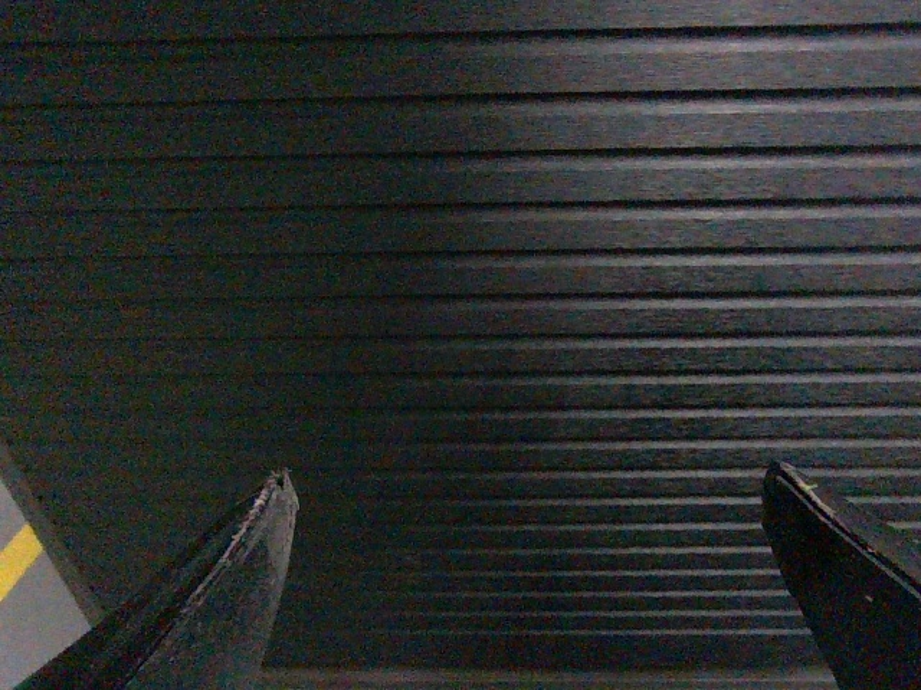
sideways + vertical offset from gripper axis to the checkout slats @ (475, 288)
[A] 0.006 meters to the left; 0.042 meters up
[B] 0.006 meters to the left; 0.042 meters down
B
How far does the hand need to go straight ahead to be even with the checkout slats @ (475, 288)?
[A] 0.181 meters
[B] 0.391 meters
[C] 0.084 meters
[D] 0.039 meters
A
